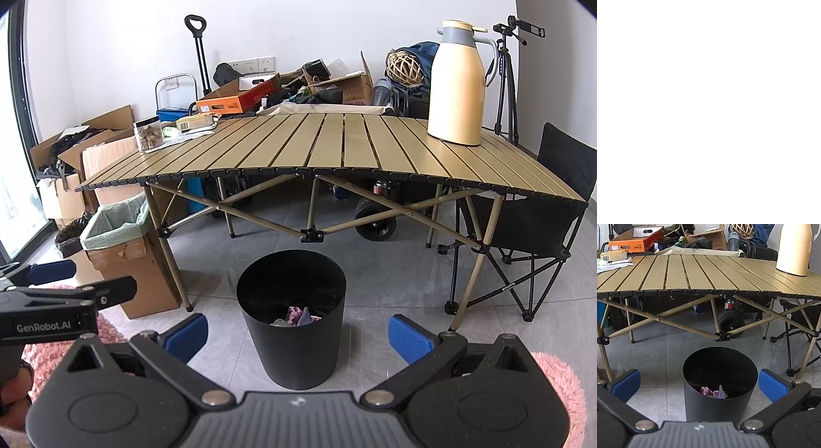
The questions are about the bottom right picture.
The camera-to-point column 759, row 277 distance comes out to 58.5 centimetres.
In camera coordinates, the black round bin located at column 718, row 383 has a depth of 70.9 centimetres.
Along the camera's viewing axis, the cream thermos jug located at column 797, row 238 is 61.0 centimetres out.
